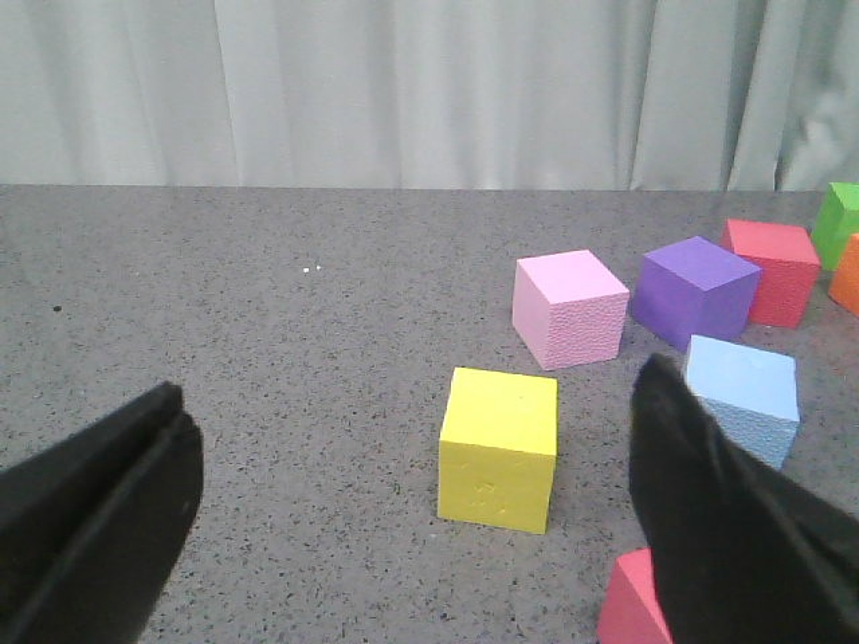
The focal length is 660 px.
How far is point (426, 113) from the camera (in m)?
0.711
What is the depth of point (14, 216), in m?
0.688
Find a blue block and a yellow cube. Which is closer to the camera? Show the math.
Blue block: pixel (744, 383), depth: about 38.1 cm
Yellow cube: pixel (499, 430), depth: about 34.4 cm
Depths: 34.4 < 38.1
Closer to the camera: yellow cube
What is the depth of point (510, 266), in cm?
60.7
